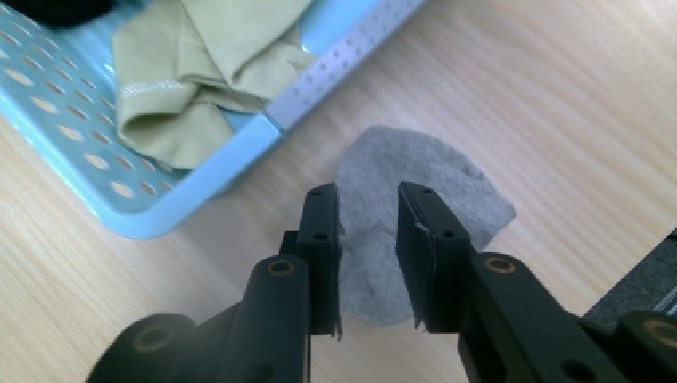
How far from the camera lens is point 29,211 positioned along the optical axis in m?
0.20

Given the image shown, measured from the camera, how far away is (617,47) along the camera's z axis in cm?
19.4

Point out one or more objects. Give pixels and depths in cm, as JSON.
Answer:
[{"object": "grey sock", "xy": [382, 177], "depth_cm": 19.5}]

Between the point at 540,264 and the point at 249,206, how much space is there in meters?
0.17

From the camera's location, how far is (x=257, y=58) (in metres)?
0.18

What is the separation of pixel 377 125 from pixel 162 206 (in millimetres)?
124

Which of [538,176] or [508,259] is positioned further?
[538,176]

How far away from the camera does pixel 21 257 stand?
0.20 m

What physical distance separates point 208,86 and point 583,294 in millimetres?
238

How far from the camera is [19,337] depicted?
206mm

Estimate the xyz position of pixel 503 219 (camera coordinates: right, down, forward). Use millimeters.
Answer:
(91, 16, 191)

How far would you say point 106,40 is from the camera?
20.1cm

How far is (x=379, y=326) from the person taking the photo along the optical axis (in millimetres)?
196

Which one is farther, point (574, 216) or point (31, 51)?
point (574, 216)

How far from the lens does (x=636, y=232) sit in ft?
0.64

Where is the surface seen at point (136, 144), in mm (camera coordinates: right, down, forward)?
(-93, -21, 159)

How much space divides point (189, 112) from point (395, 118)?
112 mm

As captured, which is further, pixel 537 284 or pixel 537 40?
pixel 537 40
